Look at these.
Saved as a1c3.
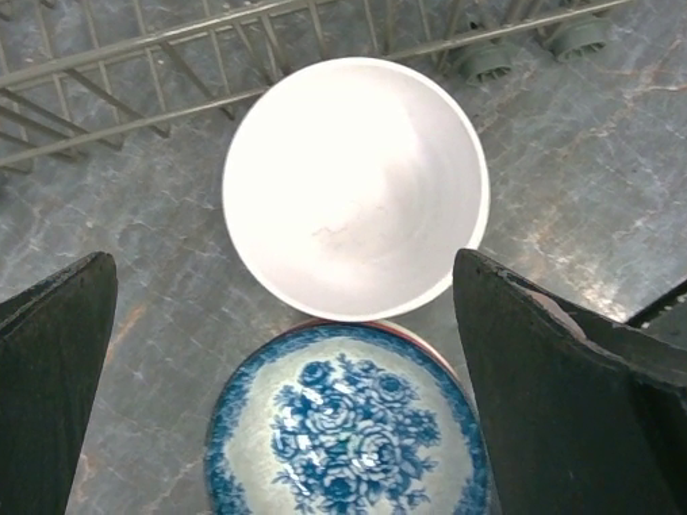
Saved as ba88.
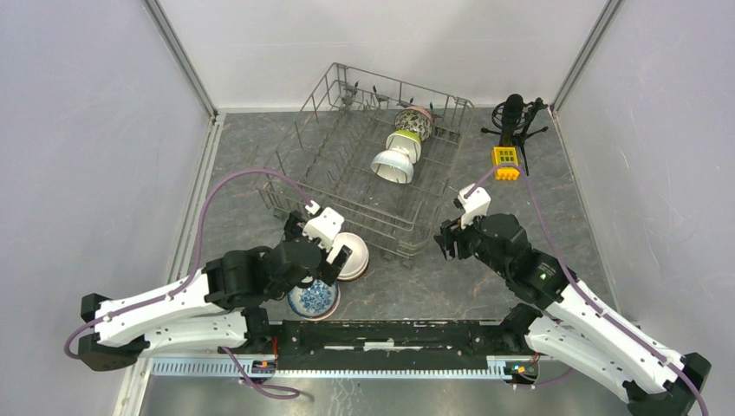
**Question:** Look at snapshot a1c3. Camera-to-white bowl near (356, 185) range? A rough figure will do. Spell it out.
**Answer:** two hundred eighty-six millimetres

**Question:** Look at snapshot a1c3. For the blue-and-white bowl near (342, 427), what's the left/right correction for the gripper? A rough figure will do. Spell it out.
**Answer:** twenty-nine millimetres right

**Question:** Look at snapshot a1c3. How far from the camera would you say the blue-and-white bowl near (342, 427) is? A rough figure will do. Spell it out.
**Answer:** two hundred eighty-seven millimetres

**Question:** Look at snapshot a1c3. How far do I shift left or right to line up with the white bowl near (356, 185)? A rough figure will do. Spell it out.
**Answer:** thirty-six millimetres right

